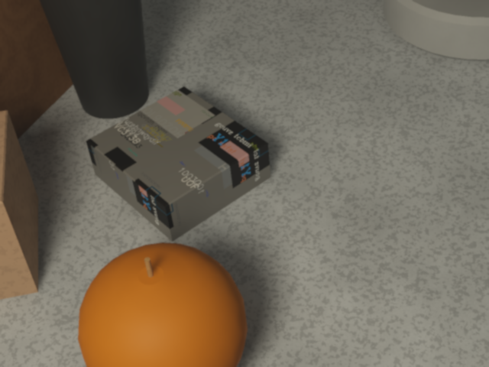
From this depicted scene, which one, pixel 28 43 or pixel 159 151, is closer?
pixel 159 151

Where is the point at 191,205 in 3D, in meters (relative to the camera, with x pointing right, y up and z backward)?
(-0.030, -0.012, -0.471)

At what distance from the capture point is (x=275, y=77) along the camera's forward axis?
1.917 feet

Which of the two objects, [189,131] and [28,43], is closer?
[189,131]

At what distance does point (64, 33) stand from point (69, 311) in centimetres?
17.7

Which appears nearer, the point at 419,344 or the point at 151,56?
the point at 419,344

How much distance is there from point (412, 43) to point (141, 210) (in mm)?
237

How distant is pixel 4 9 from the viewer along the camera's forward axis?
51.4 cm

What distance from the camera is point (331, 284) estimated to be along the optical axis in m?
0.444

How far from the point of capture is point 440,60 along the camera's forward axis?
0.583m

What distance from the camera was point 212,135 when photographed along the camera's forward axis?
19.57 inches

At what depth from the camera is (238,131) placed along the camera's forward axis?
498 mm

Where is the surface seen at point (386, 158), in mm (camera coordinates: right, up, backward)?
(88, 15, -513)

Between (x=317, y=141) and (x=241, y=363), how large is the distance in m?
0.172

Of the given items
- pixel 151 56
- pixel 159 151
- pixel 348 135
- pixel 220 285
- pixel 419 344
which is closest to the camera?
pixel 220 285

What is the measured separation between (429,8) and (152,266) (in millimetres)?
304

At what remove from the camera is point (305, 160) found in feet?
1.700

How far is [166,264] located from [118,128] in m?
0.164

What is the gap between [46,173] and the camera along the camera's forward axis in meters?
0.529

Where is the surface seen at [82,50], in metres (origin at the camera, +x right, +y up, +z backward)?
(-0.101, 0.083, -0.521)

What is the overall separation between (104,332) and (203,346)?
0.141 ft

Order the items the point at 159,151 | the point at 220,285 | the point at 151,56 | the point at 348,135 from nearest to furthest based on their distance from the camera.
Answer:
1. the point at 220,285
2. the point at 159,151
3. the point at 348,135
4. the point at 151,56

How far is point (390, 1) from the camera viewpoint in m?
0.599
